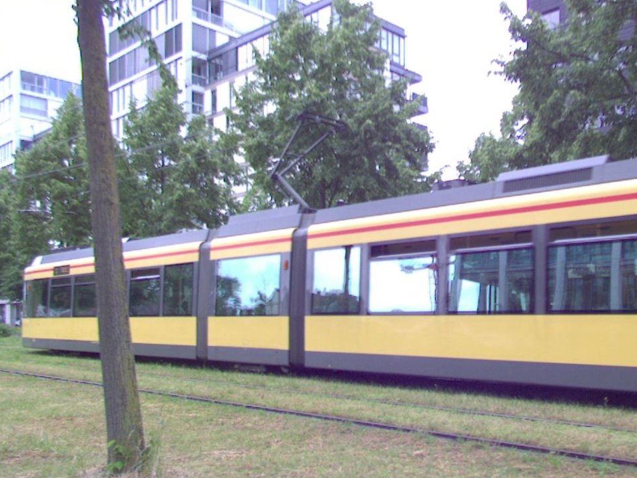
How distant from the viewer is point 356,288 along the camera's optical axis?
12175 millimetres

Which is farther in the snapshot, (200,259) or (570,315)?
(200,259)

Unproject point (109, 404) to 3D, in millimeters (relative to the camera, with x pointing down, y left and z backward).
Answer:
(2459, 3146, -10488)

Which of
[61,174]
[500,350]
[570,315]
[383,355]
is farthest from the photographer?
[61,174]

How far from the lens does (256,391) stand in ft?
38.0

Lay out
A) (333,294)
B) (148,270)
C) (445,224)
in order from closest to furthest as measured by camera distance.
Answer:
(445,224)
(333,294)
(148,270)

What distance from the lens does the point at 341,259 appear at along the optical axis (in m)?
12.3

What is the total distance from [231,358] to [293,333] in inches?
90.0

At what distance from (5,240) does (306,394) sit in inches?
1400

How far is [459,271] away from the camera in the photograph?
42.5 ft

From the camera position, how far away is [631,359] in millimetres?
7923

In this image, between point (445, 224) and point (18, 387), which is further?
point (18, 387)

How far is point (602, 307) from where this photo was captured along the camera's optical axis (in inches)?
327

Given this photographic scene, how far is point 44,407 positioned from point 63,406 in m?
0.25

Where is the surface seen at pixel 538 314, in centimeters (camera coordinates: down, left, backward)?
(102, -313, -908)

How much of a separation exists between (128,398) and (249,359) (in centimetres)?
335

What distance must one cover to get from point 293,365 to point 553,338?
5.76m

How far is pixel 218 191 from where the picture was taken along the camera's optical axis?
31.4m

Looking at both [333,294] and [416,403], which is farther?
[333,294]

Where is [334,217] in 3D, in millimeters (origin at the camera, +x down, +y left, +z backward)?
(-388, -343, -12816)

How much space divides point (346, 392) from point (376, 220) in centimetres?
295

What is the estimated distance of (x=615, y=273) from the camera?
8.27 meters

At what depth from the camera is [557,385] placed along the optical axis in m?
8.69
